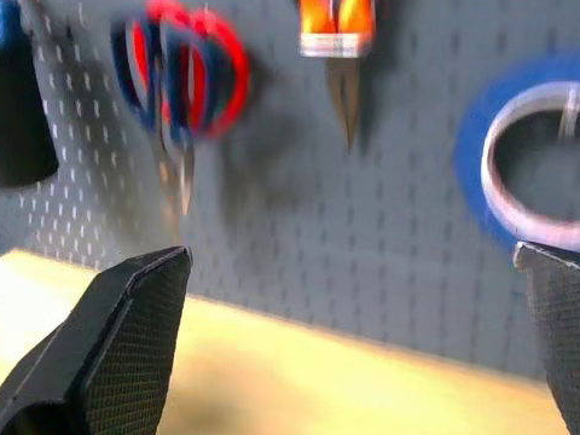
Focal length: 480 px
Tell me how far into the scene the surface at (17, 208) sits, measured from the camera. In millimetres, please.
602

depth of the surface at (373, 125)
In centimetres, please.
30.8

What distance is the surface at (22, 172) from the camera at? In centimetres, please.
39.1

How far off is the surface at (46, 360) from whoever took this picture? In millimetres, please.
62

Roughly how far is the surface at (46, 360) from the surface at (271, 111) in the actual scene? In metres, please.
0.294

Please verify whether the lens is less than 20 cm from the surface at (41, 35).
no

